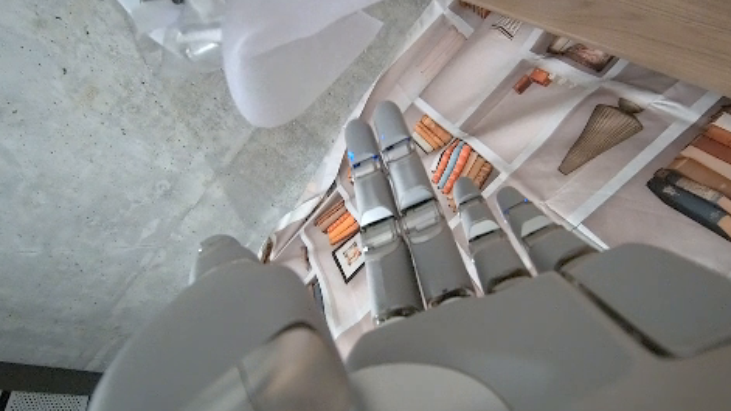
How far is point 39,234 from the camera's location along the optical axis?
0.91 meters

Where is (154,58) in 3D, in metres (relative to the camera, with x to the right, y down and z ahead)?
(-0.458, -0.295, 0.800)

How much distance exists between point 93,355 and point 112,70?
86.8 centimetres

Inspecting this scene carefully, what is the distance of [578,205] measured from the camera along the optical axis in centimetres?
49.5

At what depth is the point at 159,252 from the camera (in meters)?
1.05

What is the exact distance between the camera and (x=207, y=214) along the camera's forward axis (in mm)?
1040

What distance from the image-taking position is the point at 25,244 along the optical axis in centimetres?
91.3

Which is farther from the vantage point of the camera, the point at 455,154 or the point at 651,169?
the point at 455,154

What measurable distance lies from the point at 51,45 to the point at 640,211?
1064mm

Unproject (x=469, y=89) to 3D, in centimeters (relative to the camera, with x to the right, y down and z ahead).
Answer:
(23.8, -24.1, 77.1)

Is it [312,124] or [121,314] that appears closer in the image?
[312,124]

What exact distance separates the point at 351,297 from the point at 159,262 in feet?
2.17

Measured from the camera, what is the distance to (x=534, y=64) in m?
0.67

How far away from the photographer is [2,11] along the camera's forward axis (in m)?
0.69

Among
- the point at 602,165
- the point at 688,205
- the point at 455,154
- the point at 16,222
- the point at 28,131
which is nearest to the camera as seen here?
the point at 688,205

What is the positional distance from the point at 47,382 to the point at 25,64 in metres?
0.88

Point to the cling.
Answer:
(303,19)

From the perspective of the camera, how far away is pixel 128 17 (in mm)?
751
